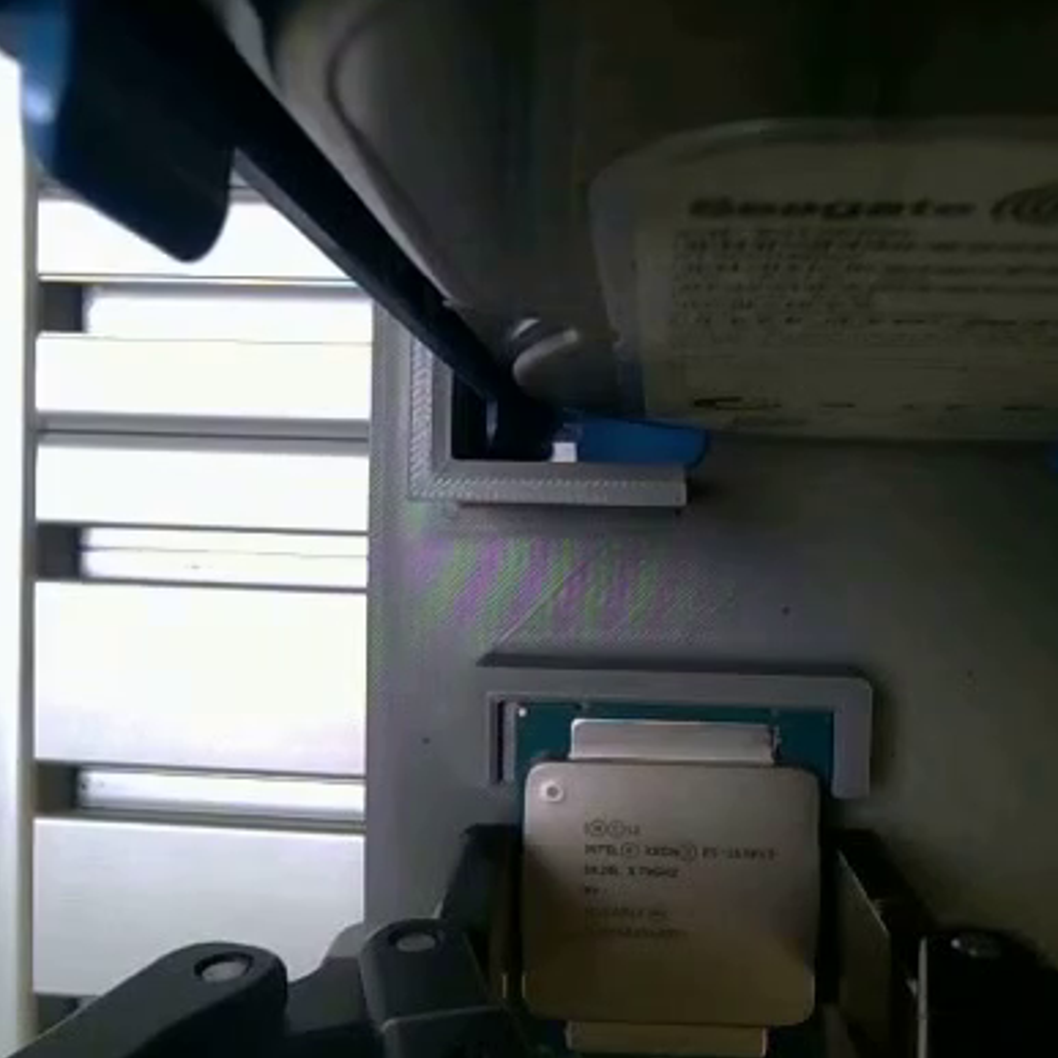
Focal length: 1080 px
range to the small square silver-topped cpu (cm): 14.6
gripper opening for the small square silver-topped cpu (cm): 4.0
